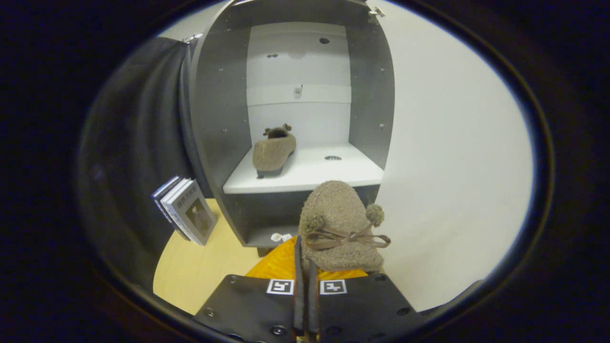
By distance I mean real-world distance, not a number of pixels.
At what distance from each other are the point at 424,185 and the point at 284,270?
0.225m

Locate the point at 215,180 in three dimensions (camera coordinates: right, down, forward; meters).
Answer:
(-0.159, 0.005, 0.234)

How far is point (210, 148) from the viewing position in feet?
0.720

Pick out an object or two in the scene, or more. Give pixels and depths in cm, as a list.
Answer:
- grey shoe cabinet (215, 118): 22.7 cm
- white shelf (333, 174): 31.5 cm

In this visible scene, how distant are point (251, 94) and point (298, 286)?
54.3 centimetres

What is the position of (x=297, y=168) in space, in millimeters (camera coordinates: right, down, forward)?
(-24, -22, 339)

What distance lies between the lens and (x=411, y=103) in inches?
6.88

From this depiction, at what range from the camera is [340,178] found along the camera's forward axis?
296mm

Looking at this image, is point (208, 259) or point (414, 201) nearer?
point (414, 201)

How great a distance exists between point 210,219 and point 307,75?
2.295ft

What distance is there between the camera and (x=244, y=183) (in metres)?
0.275

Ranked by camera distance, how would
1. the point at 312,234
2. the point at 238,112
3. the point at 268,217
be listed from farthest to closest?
the point at 268,217
the point at 238,112
the point at 312,234

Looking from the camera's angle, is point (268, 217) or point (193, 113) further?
point (268, 217)

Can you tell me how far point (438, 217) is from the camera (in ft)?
0.519

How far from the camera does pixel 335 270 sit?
0.085 meters

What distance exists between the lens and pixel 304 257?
101 millimetres

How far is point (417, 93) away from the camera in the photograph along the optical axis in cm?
15.5

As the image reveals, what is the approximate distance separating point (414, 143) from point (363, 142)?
0.223m
